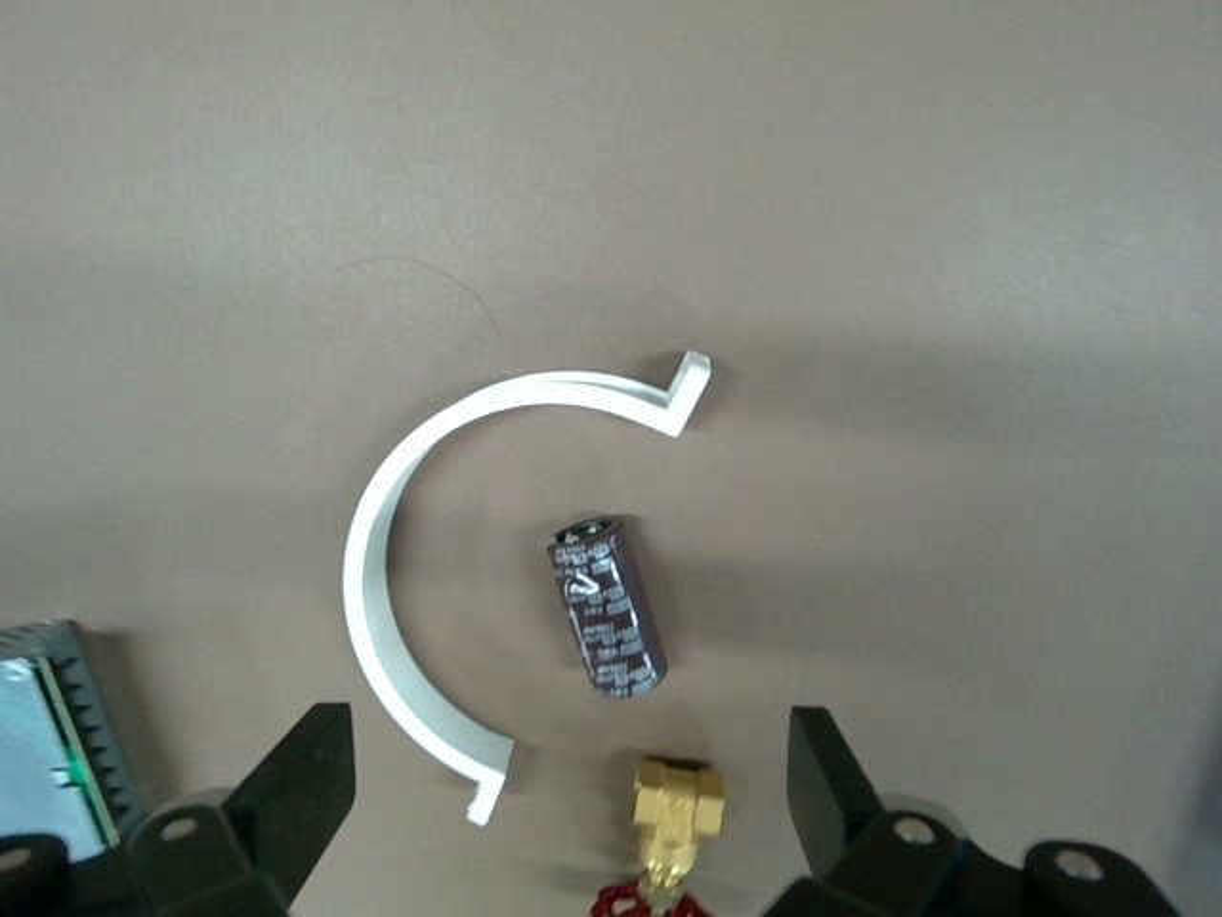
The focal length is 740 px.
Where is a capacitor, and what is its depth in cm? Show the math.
Position in the image: (606, 606)
Endpoints: (580, 522), (635, 695)
Size in pixels = sqrt((635 - 580)**2 + (695 - 522)**2) = 182 px
Real size ~ 6.6 cm
Depth = focal length * real size / size in pixels = 740 * 6.6 / 182 = 26.8 cm
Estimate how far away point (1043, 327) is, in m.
0.261
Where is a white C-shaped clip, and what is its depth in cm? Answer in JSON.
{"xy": [369, 595], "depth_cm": 27.7}
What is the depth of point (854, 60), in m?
0.244
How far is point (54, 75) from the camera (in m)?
0.254
